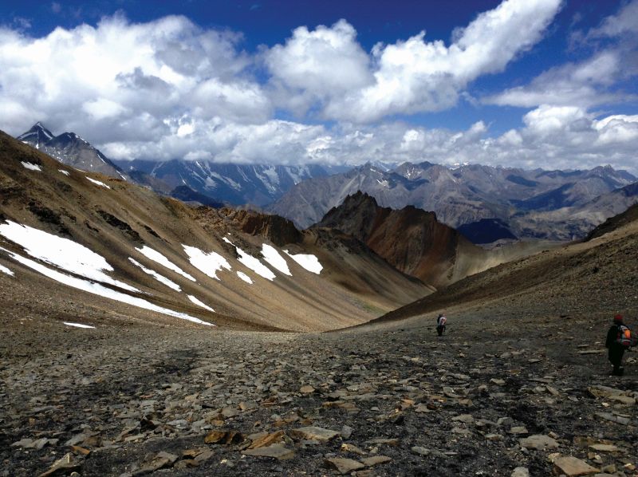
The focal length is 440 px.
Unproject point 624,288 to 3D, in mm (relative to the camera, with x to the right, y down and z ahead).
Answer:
(18194, 2965, 26297)

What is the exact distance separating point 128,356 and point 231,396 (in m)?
9.09

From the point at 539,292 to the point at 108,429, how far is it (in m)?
32.0

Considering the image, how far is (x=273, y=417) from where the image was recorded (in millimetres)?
10906

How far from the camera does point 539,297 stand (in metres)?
32.2

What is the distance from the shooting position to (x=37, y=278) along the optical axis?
125 feet

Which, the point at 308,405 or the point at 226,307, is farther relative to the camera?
the point at 226,307

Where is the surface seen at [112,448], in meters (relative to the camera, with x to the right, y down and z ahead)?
(-4.44, 4.50, 9.48)

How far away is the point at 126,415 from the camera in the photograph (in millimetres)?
11852

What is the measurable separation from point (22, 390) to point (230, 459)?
957 centimetres

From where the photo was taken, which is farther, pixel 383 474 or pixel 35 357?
pixel 35 357

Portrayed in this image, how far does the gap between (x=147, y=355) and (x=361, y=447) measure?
1441 centimetres

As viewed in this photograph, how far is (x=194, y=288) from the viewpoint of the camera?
67812 millimetres

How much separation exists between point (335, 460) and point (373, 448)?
38.9 inches

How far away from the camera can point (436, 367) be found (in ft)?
50.9

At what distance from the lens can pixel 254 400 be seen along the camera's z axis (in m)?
12.6

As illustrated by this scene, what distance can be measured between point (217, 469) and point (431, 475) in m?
3.85

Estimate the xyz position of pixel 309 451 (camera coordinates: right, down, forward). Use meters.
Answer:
(-0.20, 4.22, 8.74)

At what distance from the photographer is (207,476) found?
309 inches

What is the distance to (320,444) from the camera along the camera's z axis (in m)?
9.05

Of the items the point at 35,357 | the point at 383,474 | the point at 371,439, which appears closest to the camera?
the point at 383,474

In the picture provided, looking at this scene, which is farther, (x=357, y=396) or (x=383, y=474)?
(x=357, y=396)

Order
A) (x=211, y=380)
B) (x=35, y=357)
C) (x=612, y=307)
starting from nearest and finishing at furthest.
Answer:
(x=211, y=380) < (x=35, y=357) < (x=612, y=307)
